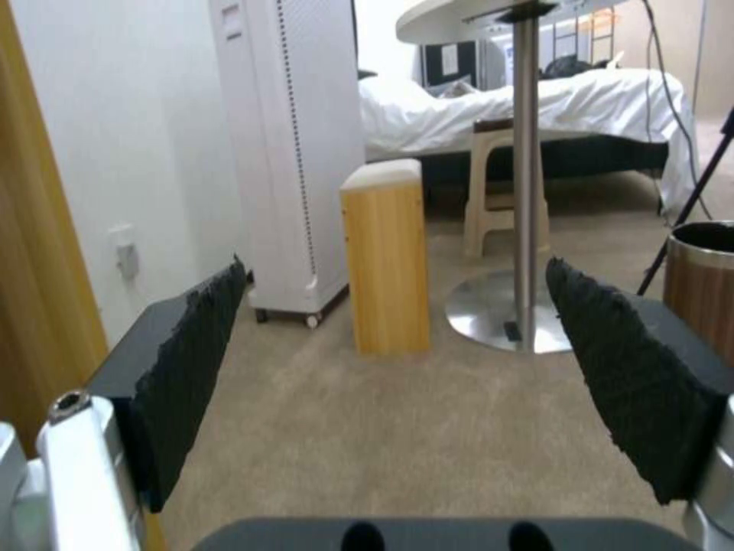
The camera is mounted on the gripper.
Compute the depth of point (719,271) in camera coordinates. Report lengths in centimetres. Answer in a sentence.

The z-distance from the camera to point (719,271) is 72.9 centimetres.

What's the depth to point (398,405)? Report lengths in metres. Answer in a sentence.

Point (398,405) appears at a camera distance of 0.912 metres.

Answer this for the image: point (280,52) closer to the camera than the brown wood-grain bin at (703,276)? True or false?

False

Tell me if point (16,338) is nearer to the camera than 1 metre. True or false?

True

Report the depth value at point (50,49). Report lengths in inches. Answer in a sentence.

The z-distance from the camera to point (50,49) is 42.4 inches.

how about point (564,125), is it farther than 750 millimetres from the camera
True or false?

True

